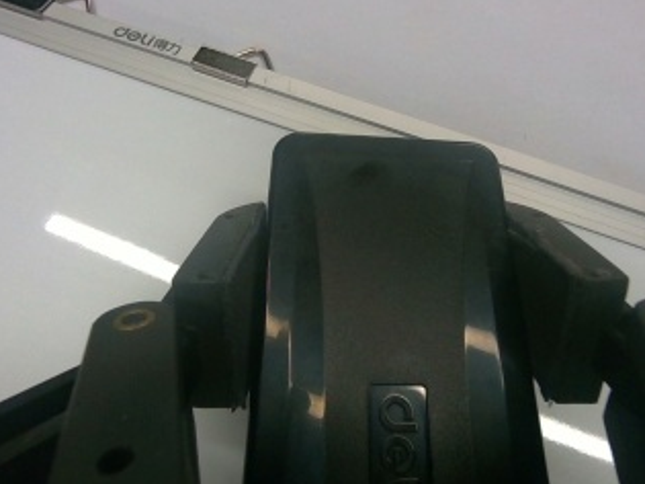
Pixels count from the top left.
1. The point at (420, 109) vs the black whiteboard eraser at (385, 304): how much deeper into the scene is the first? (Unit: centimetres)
7.1 centimeters
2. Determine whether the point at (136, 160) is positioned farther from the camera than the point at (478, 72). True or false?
false
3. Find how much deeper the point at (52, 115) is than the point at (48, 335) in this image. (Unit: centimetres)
2.5 centimeters
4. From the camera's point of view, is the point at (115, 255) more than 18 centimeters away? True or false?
false
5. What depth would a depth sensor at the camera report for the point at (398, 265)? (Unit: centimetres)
8.0 centimeters
